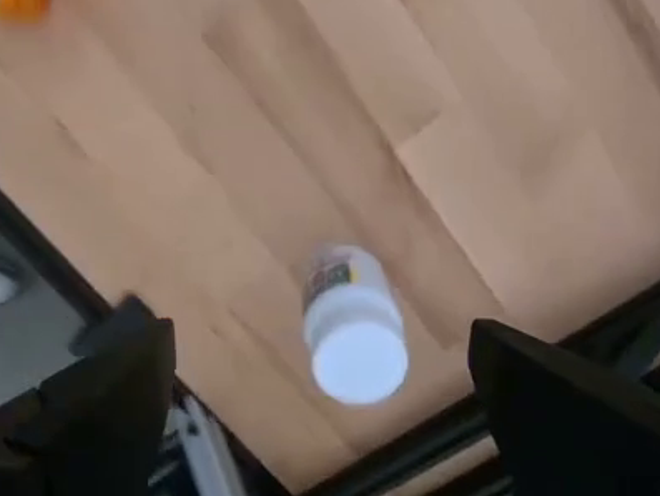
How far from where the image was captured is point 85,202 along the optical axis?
1.004ft

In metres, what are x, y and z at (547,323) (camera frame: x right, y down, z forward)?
(0.136, 0.048, 0.353)

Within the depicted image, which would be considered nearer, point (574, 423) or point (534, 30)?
point (574, 423)

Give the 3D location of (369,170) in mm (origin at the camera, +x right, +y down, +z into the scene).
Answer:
(22, -44, 311)

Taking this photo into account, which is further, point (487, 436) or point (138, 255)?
point (487, 436)

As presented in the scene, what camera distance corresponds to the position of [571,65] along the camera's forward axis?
11.76 inches

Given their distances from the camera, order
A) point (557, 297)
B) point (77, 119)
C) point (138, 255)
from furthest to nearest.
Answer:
point (557, 297)
point (138, 255)
point (77, 119)

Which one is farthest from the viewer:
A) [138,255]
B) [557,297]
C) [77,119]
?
[557,297]

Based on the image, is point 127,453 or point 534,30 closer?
point 127,453

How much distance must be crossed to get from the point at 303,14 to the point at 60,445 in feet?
0.87

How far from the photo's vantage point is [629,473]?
0.226 feet

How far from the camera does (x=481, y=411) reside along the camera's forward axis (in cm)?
35.7

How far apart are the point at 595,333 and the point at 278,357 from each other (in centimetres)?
19.7

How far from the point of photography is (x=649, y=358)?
329mm

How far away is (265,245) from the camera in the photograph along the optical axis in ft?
1.06

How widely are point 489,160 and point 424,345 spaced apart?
0.401ft

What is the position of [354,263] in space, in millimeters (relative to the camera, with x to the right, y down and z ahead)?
(13, 9, 297)

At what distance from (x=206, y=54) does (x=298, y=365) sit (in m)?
0.20

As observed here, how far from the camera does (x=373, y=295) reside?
26.5 centimetres

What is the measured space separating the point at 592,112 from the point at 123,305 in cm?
29.3

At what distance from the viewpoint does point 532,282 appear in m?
0.34

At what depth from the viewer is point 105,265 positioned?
0.32m

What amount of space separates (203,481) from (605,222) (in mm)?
294
